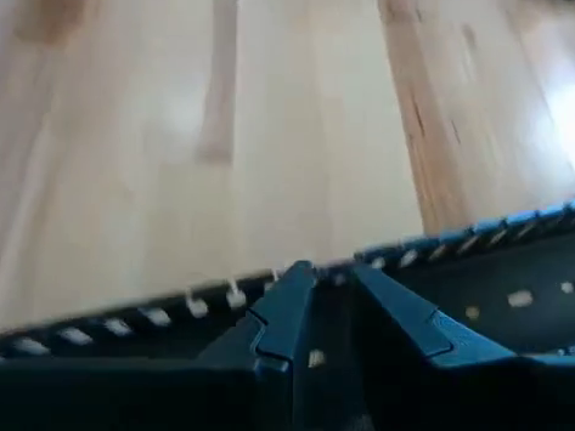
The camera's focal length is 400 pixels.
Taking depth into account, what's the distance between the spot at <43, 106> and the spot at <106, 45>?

4.8 cm.

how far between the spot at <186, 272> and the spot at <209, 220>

2.5 cm.

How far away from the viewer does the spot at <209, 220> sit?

17.8 cm.

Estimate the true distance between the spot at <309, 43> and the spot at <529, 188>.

14.1 cm.

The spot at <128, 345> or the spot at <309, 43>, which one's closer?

The spot at <128, 345>.

